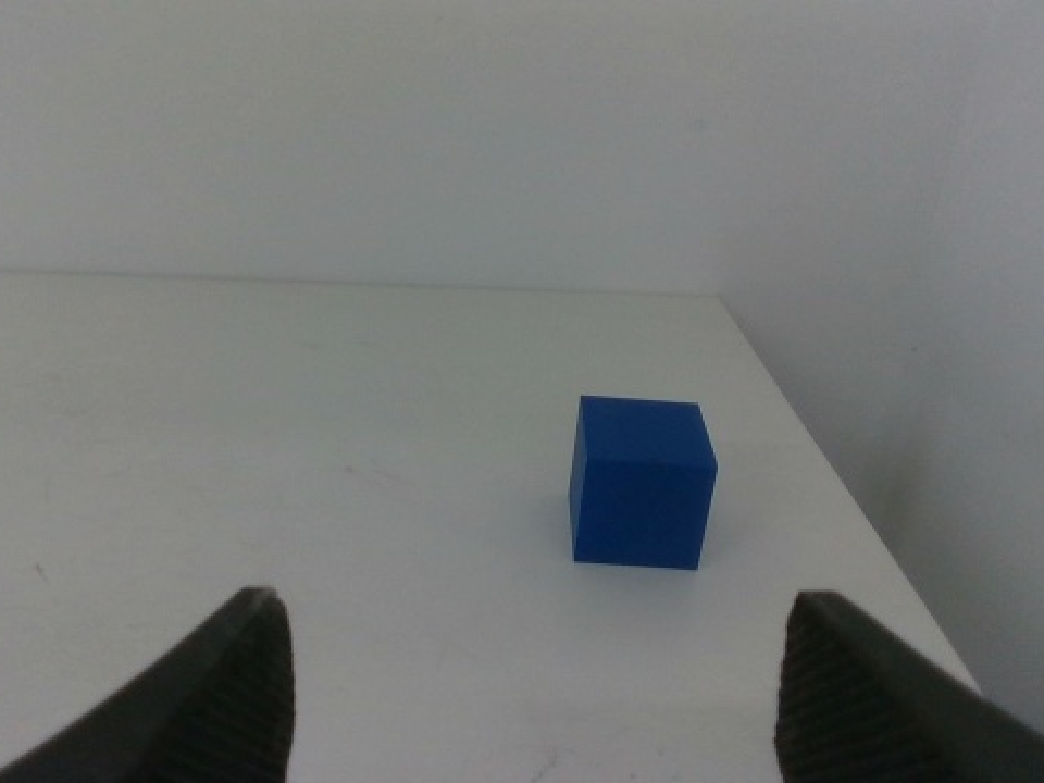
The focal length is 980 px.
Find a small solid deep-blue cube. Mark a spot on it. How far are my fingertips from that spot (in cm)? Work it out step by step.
Where the fingertips would meet: pixel (538, 661), depth ≈ 11.9 cm
Small solid deep-blue cube: pixel (644, 453), depth ≈ 37.1 cm
Ahead = object depth - fingertip depth = 37.1 - 11.9 = 25.2 cm
Right of the fingertips ≈ 5.6 cm
Down from the fingertips ≈ -1.1 cm
Distance = sqrt(ahead^2 + right^2 + down^2) = sqrt(25.2^2 + 5.6^2 + (-1.1)^2) = 25.8 cm
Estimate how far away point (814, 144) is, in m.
0.616
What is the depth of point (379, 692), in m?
0.325
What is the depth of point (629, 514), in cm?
37.7
